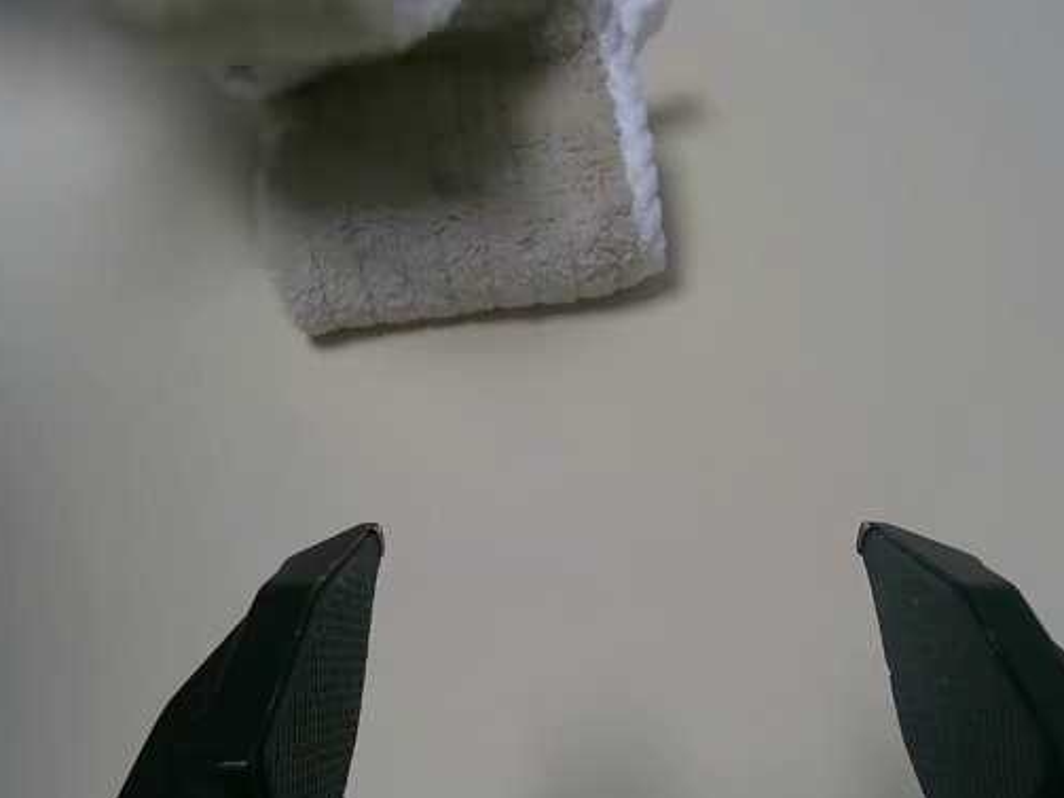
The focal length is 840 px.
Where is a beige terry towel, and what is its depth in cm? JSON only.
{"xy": [462, 176], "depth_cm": 25.0}
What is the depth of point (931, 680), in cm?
10.1
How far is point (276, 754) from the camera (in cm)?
8.1
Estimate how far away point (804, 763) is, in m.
0.226
